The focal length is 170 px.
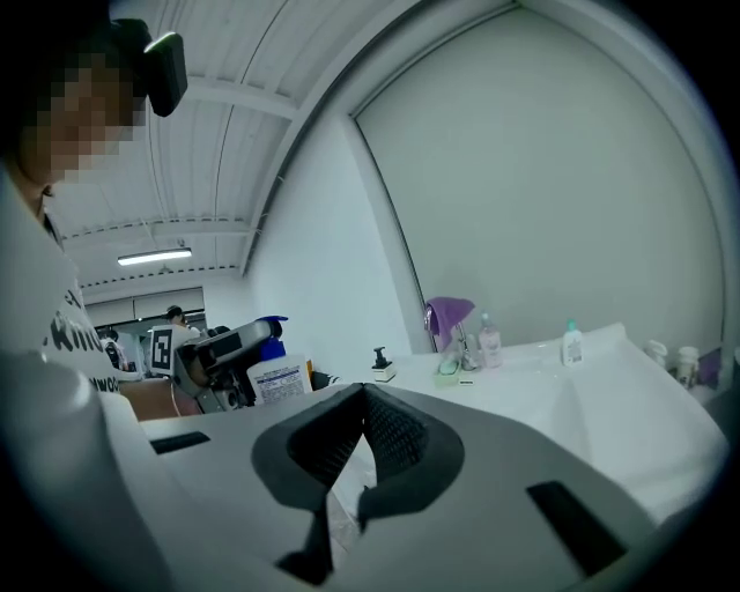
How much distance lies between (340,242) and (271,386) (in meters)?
0.940

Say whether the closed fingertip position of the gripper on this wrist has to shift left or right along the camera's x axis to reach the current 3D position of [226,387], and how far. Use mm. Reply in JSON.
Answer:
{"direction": "left", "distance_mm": 178}

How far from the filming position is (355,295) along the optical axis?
0.965 meters

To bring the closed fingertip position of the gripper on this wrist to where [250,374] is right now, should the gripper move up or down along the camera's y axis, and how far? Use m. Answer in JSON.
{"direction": "down", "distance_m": 0.034}

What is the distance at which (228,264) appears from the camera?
3264mm

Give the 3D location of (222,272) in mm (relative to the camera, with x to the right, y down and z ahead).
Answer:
(-3312, -609, 3289)

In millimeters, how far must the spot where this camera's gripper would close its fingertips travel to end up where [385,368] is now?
606

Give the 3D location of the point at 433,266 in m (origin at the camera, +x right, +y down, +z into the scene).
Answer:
(0.321, -0.160, 0.823)

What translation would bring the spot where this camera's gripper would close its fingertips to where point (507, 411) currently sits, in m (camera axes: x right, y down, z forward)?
(0.324, 0.203, 0.188)

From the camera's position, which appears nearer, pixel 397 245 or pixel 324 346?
pixel 397 245

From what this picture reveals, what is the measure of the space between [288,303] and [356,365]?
42.58 inches

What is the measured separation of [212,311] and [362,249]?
3.957m

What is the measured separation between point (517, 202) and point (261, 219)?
2.761 metres

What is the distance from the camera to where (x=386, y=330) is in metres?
0.838

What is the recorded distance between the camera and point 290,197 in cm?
145.9

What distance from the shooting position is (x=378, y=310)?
858mm

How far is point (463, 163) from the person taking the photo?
2.029ft

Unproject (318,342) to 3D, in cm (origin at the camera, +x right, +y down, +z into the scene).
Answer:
(-39.6, 35.3, 135.3)

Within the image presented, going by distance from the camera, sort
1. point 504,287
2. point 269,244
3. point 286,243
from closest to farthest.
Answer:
1. point 504,287
2. point 286,243
3. point 269,244

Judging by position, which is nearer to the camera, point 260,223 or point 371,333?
point 371,333

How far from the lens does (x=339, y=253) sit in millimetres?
1023

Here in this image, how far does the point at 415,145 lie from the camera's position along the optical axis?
2.452 ft

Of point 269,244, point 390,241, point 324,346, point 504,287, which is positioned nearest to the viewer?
point 504,287

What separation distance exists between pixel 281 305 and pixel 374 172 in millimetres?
1652

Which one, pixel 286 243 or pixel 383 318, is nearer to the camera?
pixel 383 318

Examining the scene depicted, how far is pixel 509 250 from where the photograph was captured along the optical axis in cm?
57.4

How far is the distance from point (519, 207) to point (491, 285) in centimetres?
33.7
